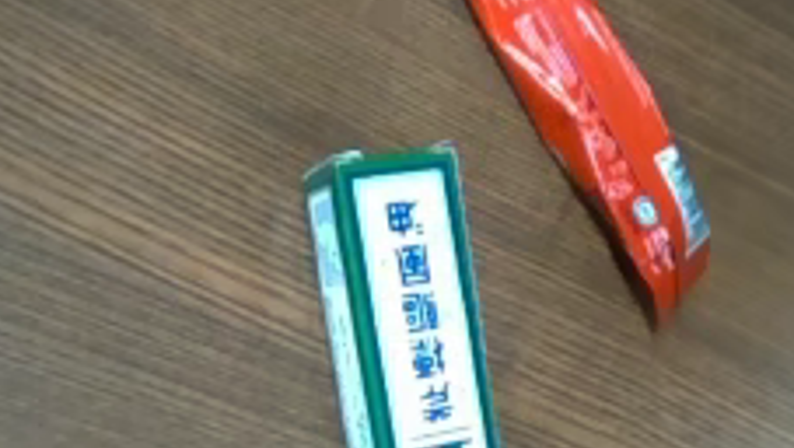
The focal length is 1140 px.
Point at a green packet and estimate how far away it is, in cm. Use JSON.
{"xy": [386, 211], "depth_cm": 27.1}
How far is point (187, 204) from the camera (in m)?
0.284
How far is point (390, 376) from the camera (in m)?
0.270
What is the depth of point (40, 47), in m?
0.274
